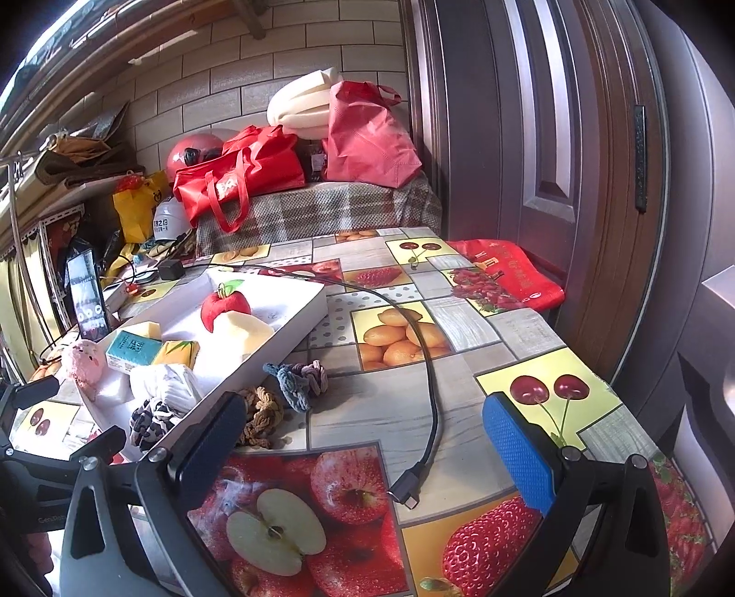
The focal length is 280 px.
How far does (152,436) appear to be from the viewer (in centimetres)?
16.8

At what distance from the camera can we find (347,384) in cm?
26.0

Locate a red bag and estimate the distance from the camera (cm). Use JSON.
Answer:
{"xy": [510, 276], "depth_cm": 63.1}

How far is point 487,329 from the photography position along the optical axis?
0.996 ft

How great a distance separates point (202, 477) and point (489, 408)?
4.19 inches

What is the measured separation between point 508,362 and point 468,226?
24.48 inches

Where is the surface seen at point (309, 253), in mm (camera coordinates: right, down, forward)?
(-116, -124, 591)

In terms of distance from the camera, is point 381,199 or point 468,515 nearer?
point 468,515

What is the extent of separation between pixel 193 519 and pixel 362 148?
78.6 cm

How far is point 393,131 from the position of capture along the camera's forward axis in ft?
2.132

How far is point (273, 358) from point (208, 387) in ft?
0.239

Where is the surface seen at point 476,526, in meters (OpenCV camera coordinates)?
(0.070, 0.134, 0.130)

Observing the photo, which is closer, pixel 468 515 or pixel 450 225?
pixel 468 515

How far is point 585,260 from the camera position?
0.437m

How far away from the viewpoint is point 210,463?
0.238 feet

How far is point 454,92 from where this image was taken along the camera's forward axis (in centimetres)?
58.0

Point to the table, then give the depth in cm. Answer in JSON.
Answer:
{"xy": [506, 340], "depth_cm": 28.4}

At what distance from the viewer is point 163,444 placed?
0.151 m

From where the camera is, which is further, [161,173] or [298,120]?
[161,173]
